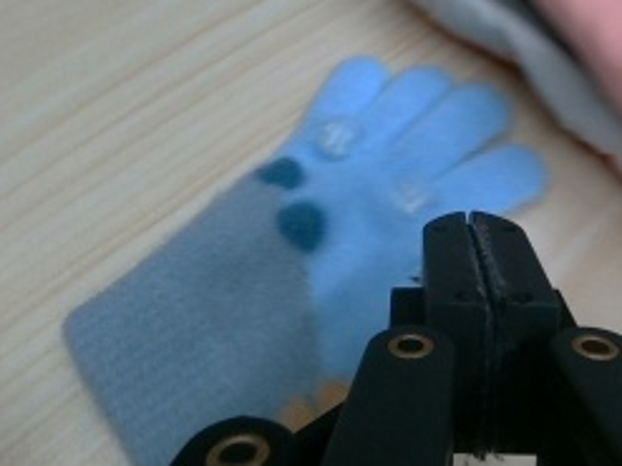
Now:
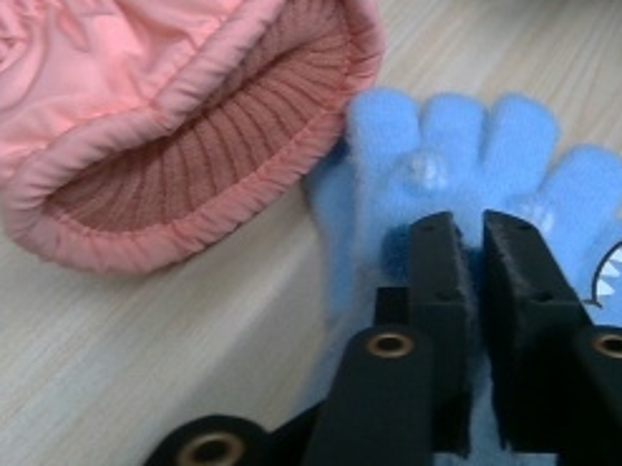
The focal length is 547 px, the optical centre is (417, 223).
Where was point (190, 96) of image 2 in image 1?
out of view
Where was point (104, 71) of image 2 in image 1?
out of view
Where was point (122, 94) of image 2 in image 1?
out of view
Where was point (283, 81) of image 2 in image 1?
out of view
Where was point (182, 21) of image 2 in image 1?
out of view
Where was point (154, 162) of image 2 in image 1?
out of view
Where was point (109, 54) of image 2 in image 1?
out of view
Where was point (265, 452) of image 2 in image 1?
on the gripper
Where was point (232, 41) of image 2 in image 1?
out of view
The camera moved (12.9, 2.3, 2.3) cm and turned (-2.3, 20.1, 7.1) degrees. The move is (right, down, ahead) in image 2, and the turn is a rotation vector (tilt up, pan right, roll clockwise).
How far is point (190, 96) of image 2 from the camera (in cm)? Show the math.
Match in image 1: out of view, so can't triangulate
Depth ≈ 10.6 cm
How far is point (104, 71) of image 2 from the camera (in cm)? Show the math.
Match in image 1: out of view, so can't triangulate
Depth ≈ 10.5 cm
